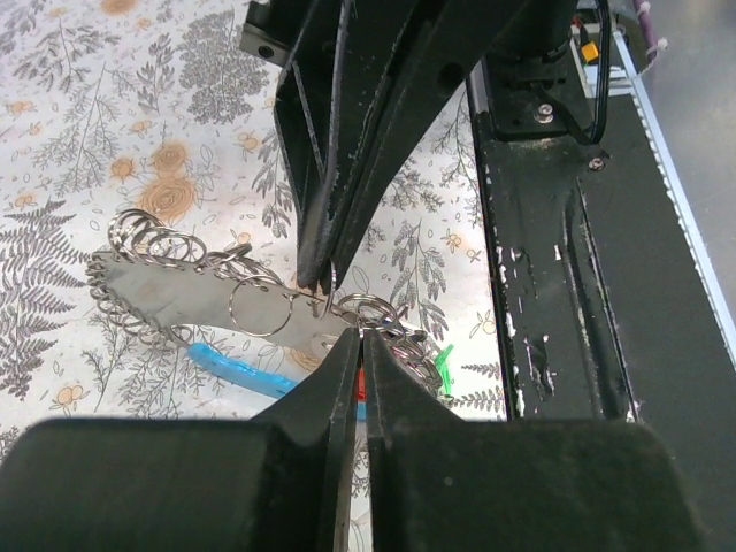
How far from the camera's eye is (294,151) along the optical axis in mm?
171

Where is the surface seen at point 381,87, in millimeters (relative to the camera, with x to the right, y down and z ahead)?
(3, -56, 129)

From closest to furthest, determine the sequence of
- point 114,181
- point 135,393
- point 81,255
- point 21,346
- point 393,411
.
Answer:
point 393,411, point 135,393, point 21,346, point 81,255, point 114,181

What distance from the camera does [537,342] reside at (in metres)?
0.263

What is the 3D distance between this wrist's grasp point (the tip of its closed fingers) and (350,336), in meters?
0.015

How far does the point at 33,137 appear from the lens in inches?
15.04

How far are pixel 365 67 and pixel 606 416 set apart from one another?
21.9 centimetres

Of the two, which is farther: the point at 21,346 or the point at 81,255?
the point at 81,255

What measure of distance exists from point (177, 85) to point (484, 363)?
0.353 metres

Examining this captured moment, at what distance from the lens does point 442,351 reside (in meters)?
0.266

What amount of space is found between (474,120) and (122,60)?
0.334 metres

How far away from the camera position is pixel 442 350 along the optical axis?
0.267 m

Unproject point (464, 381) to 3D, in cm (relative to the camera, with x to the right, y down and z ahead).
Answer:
(5.4, 5.7, 25.7)

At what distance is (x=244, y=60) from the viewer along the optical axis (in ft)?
1.315

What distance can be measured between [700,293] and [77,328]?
1.293ft

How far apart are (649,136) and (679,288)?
4.80 inches

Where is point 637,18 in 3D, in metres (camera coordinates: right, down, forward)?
(0.224, -0.221, 0.371)

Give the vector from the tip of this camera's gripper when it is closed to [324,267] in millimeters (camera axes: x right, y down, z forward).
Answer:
(-12, -23, 2)

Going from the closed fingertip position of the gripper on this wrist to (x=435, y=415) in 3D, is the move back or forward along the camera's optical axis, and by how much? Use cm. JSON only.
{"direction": "back", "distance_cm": 7.1}

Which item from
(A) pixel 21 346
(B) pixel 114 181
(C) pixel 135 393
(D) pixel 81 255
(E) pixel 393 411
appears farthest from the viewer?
(B) pixel 114 181

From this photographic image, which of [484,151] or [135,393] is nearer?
[135,393]

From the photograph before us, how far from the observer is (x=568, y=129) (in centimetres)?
31.6

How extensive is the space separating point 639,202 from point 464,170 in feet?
0.387

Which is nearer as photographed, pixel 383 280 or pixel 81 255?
pixel 383 280

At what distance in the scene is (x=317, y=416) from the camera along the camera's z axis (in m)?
0.078

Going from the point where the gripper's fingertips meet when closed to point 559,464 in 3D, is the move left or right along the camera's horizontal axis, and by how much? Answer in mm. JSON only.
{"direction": "right", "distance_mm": 17}

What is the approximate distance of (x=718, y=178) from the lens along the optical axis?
0.297 meters
